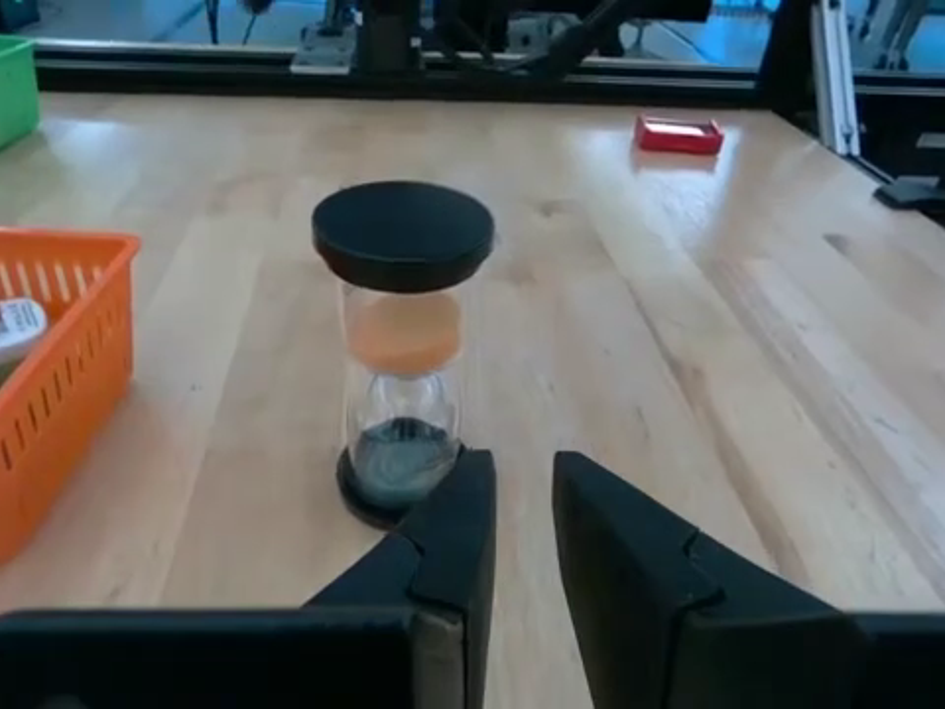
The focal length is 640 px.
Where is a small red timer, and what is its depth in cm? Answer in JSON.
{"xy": [668, 136], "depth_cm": 47.9}
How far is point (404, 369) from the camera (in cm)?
16.8
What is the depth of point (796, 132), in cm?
53.7
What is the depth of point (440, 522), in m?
0.08
